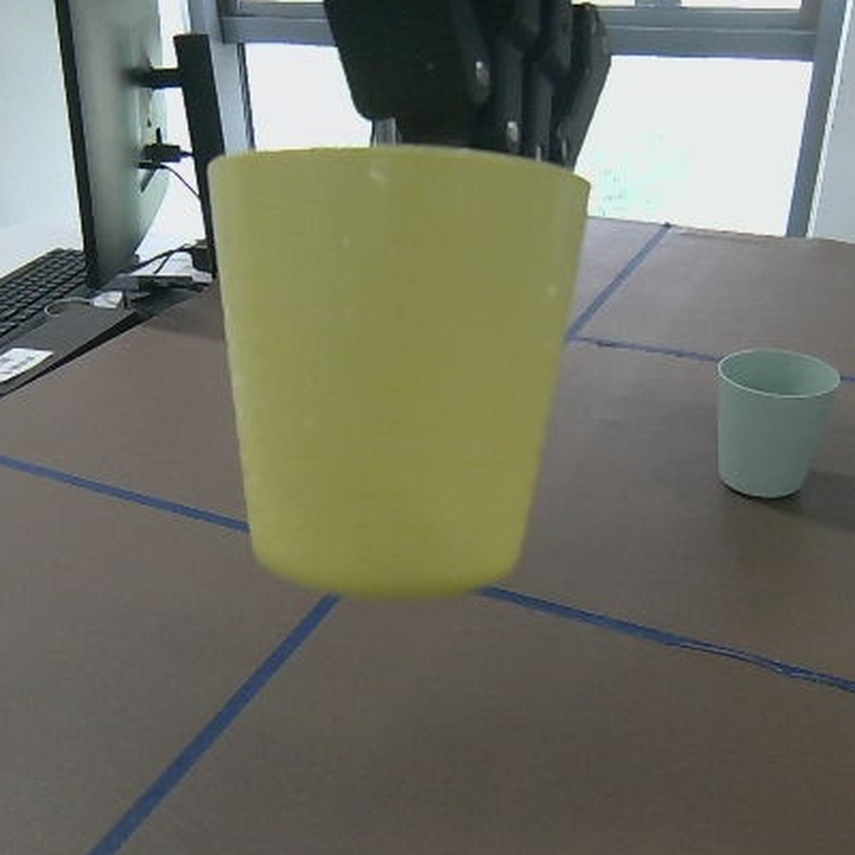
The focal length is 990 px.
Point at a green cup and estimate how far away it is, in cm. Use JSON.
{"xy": [776, 394], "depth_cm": 69.4}
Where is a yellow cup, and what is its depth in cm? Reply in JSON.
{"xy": [396, 281], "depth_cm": 15.9}
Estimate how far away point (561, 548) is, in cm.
63.6
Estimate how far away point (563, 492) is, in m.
0.695
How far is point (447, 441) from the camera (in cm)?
17.3
